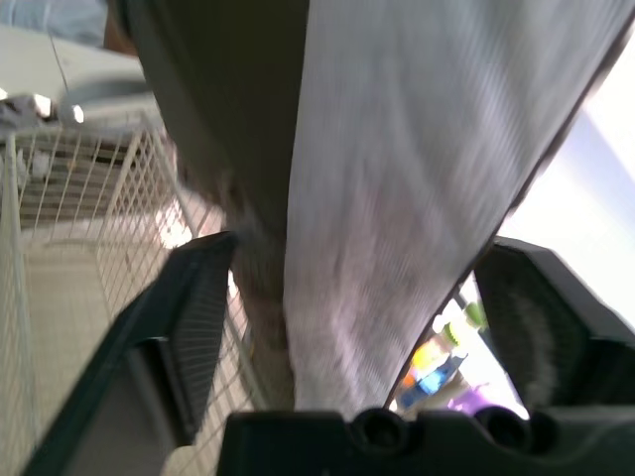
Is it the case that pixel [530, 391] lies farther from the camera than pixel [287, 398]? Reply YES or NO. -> NO.
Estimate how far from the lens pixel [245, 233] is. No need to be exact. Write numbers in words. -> Four inches.
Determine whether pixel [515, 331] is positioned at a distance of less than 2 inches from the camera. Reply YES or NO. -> NO.
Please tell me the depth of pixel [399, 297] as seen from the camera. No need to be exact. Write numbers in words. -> Four inches.
